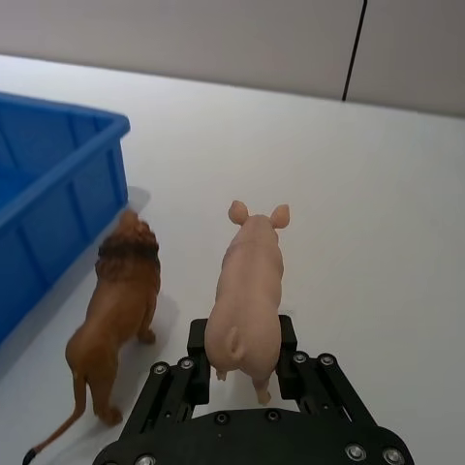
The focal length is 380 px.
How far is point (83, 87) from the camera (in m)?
0.508
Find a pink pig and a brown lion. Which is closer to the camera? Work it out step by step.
Pink pig: at (251, 281), depth ≈ 16.0 cm
Brown lion: at (120, 305), depth ≈ 18.2 cm
Compare the depths: 16.0 < 18.2
Answer: pink pig
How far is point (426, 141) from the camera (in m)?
0.421
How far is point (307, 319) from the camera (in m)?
0.242
